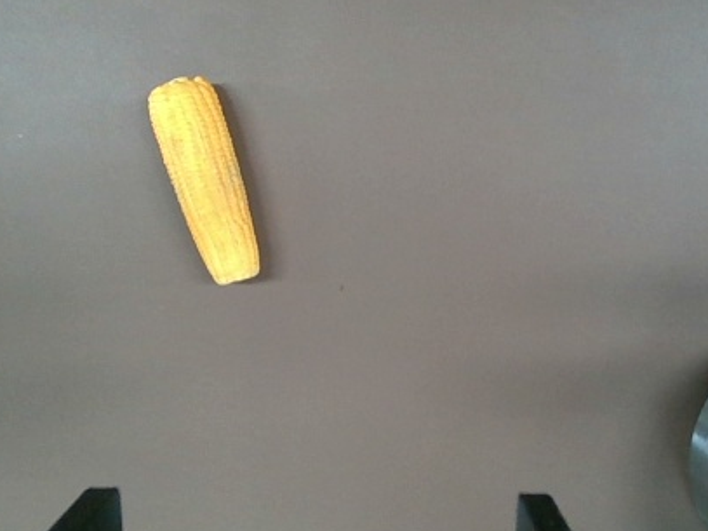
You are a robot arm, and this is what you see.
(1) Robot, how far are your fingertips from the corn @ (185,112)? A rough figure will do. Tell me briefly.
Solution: Roughly 38 centimeters.
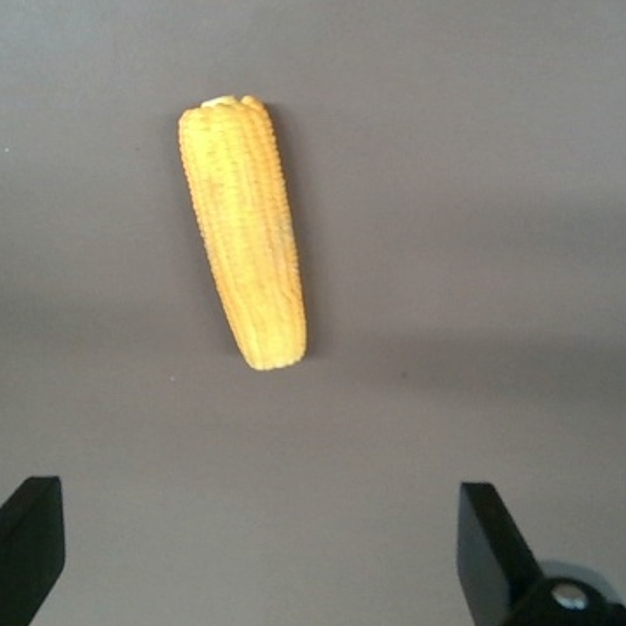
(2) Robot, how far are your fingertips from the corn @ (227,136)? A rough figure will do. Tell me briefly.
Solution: Roughly 23 centimeters.
